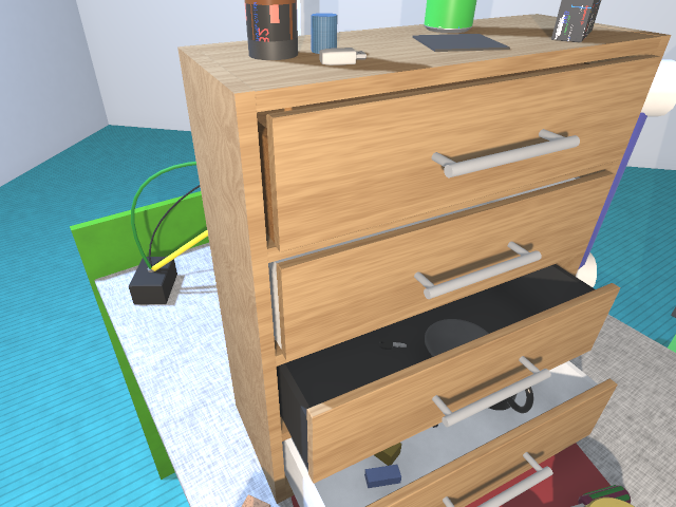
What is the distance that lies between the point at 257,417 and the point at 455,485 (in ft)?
0.829

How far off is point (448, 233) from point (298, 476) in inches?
13.61

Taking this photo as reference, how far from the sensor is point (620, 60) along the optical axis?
0.479m

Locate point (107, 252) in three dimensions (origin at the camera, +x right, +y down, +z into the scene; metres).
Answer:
(-0.510, -0.001, 0.995)

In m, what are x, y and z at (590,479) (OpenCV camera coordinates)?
(0.355, 0.318, 0.669)

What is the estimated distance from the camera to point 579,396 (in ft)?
2.051

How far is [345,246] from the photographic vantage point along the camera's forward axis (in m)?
0.429

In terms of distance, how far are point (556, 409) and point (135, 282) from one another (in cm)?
77.2

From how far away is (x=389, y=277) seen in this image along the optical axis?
470mm

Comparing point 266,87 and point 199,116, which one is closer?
point 266,87

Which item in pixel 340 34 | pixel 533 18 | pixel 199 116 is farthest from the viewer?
pixel 533 18

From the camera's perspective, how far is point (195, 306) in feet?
3.092

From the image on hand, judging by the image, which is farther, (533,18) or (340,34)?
(533,18)

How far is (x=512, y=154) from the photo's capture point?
0.411 m

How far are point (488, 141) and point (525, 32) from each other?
0.565 ft

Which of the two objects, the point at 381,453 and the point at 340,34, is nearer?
the point at 340,34

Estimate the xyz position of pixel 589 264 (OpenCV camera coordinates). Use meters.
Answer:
(0.448, 0.020, 0.847)

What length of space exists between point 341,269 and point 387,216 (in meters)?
0.065

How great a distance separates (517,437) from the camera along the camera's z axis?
57.1 centimetres

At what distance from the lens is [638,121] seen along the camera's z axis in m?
0.687

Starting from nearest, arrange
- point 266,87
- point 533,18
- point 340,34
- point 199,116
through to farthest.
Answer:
point 266,87
point 199,116
point 340,34
point 533,18

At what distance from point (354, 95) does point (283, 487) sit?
50.5cm

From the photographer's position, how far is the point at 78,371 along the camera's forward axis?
1.816m
